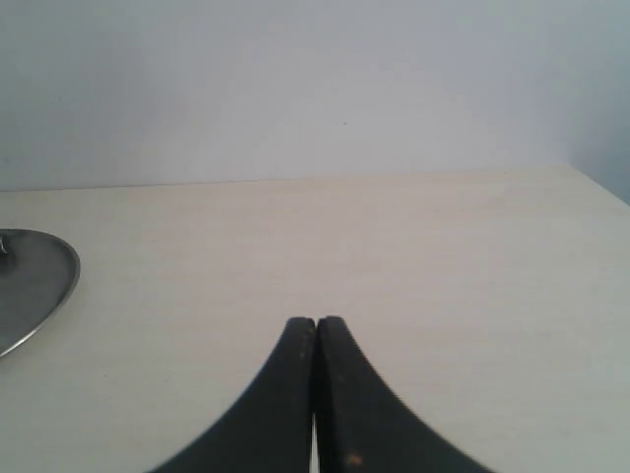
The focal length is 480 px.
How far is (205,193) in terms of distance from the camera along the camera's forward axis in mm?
650

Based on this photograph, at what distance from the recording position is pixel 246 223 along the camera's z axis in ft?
1.884

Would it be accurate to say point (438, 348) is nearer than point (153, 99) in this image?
Yes

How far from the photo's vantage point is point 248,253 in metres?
0.516

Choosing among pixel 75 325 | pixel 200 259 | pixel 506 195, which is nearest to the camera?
pixel 75 325

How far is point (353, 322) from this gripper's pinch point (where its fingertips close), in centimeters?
30.4

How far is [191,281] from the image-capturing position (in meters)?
0.474

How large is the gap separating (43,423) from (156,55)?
1.400 feet

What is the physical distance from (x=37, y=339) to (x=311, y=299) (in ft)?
0.759

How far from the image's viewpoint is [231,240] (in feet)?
1.768

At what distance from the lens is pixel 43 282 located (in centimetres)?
46.2

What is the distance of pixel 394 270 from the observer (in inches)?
19.02

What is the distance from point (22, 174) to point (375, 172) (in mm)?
489

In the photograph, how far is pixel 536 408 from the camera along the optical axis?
338 mm

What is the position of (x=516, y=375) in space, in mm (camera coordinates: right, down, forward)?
(151, 118, 364)

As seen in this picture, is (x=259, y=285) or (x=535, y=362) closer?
(x=535, y=362)

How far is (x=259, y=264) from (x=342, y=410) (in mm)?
425

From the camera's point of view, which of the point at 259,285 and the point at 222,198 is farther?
the point at 222,198

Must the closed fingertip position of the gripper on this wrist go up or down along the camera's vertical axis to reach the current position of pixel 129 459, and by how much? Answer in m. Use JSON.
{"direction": "down", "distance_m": 0.120}

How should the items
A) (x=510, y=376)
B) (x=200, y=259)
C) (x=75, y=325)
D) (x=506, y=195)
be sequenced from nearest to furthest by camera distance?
1. (x=510, y=376)
2. (x=75, y=325)
3. (x=200, y=259)
4. (x=506, y=195)

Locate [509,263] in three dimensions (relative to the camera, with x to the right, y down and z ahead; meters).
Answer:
(0.196, 0.046, 0.490)

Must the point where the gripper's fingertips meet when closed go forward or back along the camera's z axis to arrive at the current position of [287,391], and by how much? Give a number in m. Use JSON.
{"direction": "back", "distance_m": 0.038}

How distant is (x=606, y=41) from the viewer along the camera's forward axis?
60.5 cm

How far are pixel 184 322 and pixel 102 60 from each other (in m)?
0.366

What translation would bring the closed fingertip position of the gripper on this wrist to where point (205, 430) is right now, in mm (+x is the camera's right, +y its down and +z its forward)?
(-75, 109, 209)

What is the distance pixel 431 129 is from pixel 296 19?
9.04 inches

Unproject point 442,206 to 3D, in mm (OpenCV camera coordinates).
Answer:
(159, -13, 599)
